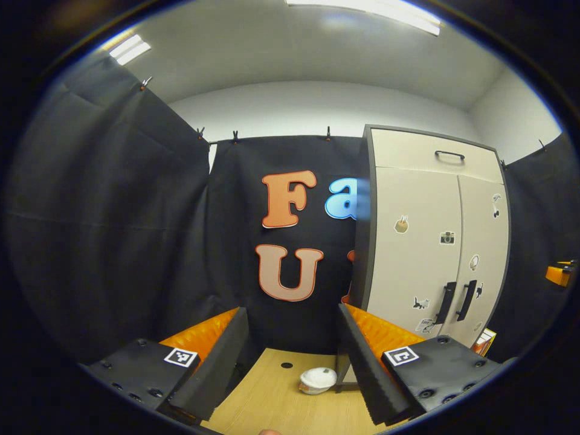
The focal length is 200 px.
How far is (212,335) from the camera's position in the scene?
0.296 ft

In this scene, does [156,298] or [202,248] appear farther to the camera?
[202,248]

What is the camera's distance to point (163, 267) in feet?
2.140

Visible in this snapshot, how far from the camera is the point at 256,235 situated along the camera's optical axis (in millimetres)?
926

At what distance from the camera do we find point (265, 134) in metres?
1.129

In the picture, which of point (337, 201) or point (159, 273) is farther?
point (337, 201)

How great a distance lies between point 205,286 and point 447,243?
100.3cm

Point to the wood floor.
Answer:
[268, 405]

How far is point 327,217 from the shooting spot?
0.873m

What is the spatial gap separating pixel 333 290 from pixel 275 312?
0.314 m

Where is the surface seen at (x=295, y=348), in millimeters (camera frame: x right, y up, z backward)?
(29, -794, -812)

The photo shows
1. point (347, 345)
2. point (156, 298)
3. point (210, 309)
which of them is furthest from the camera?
point (210, 309)

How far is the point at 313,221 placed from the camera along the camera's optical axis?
2.896 feet

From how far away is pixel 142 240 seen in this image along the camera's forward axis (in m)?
0.572

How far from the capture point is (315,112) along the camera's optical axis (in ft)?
3.669

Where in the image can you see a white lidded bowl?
(317,380)

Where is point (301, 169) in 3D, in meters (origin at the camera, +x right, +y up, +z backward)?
(0.056, 0.277, -0.951)

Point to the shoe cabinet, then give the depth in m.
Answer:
(431, 241), 0.393 m

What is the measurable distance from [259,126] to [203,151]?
0.424 metres

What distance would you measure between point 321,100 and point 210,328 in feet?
4.886
